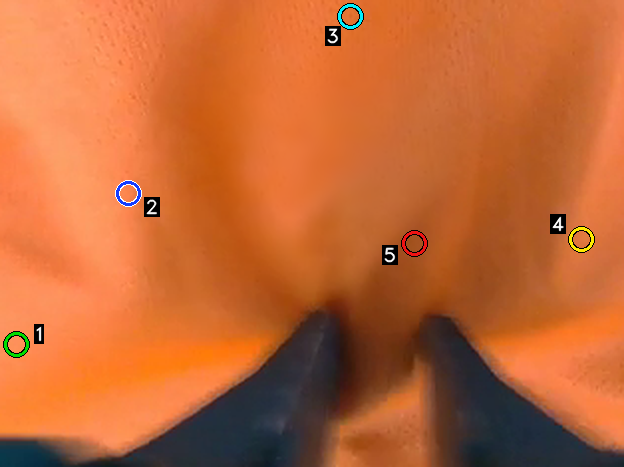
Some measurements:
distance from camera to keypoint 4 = 12.6 cm
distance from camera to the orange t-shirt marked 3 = 11.4 cm
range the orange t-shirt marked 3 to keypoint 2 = 4.3 cm
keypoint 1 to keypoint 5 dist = 6.9 cm
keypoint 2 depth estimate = 12.3 cm
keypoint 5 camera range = 12.9 cm
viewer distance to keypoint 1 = 13.7 cm
